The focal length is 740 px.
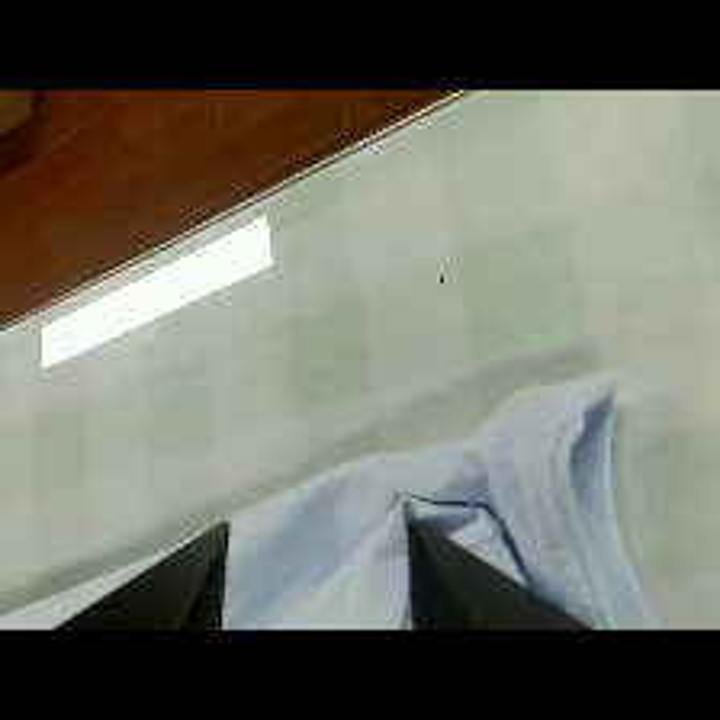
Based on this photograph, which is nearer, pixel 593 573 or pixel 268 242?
pixel 593 573

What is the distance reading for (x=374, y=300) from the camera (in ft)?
0.944

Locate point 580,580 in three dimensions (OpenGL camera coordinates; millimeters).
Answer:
(81, -55, -224)

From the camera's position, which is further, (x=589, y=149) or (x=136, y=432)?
(x=136, y=432)

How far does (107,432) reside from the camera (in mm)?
365

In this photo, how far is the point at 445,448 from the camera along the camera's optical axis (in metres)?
0.258

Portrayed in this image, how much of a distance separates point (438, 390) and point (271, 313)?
0.089 m

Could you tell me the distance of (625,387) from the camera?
8.99 inches

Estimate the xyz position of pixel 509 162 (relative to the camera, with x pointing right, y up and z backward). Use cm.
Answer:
(7.1, 8.5, -26.5)

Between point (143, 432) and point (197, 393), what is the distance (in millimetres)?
38

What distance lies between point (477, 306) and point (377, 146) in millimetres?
85

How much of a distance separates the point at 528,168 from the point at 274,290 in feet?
0.376

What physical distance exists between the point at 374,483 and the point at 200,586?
12.3 centimetres

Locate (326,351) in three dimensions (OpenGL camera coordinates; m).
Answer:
(0.005, 0.019, -0.297)

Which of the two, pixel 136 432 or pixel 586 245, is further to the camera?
pixel 136 432

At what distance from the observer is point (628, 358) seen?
0.229m

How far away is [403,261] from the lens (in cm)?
28.3

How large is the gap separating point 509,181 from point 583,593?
14.3cm

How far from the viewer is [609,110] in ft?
0.811

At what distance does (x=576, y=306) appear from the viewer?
24.1 centimetres

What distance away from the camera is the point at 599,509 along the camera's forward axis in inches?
8.89
